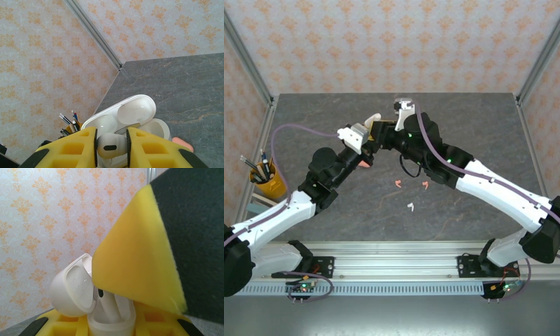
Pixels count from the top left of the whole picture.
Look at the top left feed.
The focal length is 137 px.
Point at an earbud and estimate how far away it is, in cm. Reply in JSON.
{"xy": [111, 143], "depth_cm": 8.4}
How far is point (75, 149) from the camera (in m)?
0.073
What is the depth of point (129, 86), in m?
0.673
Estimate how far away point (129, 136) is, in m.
0.079
